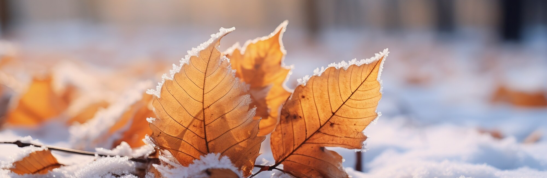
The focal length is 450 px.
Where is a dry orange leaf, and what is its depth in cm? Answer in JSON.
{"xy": [263, 75], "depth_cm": 21.2}
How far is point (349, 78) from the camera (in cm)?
17.3
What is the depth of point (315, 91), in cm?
17.7
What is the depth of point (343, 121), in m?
0.178
